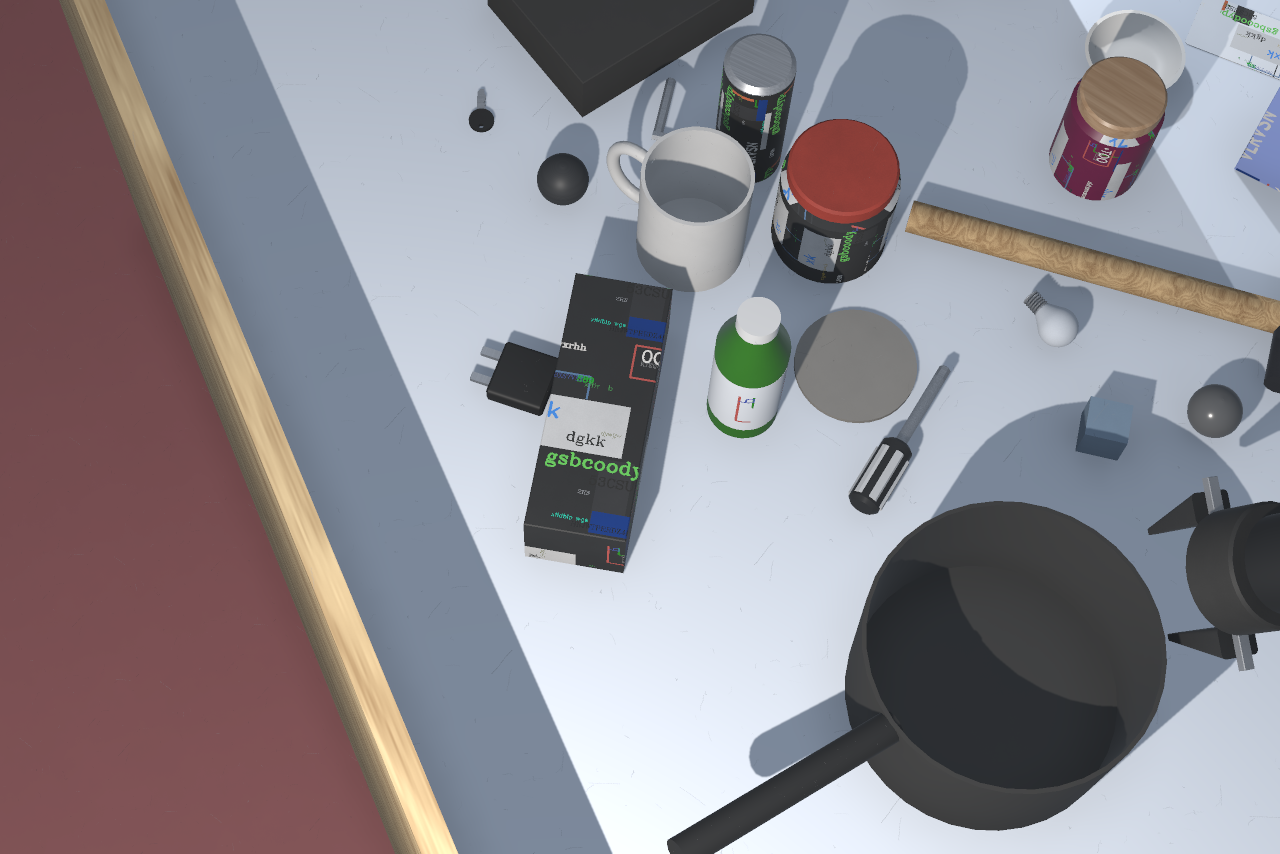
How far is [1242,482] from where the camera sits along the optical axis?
1568 mm

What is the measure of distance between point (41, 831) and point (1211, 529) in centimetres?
138.1

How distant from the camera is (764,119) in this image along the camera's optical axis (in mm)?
1566

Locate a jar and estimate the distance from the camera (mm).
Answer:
(835, 201), 1530 mm

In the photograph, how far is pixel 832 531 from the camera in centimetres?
154.2

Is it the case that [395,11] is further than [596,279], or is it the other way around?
[395,11]

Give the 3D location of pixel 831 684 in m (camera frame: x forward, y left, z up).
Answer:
(1.496, -0.134, -0.181)

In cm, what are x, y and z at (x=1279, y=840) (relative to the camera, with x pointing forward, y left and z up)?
(146.2, -43.8, -28.3)

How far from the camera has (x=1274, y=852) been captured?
1458 mm

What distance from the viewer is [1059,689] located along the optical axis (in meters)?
1.496

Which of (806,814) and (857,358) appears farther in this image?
(857,358)

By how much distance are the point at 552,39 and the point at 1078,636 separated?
0.601 meters

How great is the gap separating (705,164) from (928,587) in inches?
14.02

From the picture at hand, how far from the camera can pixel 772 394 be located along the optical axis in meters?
1.510

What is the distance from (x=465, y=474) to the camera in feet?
5.086

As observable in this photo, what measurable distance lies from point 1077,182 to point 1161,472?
237mm

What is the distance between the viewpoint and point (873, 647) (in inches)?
59.19

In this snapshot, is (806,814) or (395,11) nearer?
(806,814)
